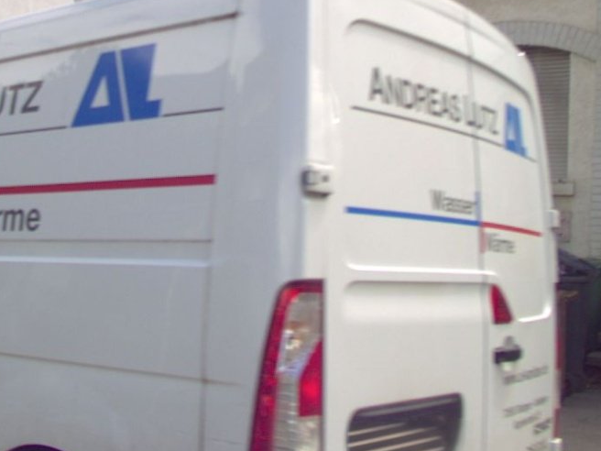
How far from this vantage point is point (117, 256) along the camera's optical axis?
8.40 feet

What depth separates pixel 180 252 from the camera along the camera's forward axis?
2.47 metres

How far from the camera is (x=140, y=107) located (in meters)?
2.67

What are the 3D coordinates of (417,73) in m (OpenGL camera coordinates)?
(0.27, 0.35, -2.21)

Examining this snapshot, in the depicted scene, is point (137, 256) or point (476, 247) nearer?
point (476, 247)

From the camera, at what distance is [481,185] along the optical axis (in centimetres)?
209

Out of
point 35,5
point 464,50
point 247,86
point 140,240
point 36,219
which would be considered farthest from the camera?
point 35,5

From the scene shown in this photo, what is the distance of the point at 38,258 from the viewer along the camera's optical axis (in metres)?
2.76

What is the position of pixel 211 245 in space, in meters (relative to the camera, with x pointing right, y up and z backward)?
(-0.24, -0.05, -2.43)

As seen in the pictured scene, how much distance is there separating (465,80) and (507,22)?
0.15 meters

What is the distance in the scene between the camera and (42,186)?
9.46 ft

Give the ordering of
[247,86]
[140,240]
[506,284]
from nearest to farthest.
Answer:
[506,284] < [247,86] < [140,240]

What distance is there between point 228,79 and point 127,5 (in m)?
0.51

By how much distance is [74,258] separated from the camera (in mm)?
2636

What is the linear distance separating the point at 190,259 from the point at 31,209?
0.69 meters

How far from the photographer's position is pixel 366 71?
2.28 metres

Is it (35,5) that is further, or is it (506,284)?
(35,5)

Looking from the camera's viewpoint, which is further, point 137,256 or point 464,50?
point 137,256

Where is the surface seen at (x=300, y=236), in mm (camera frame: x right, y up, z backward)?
(-4, -28, -2296)

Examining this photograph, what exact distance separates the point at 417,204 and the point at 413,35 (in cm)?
42

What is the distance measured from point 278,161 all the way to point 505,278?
669mm

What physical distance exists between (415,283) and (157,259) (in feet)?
2.47

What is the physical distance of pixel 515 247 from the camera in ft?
6.63
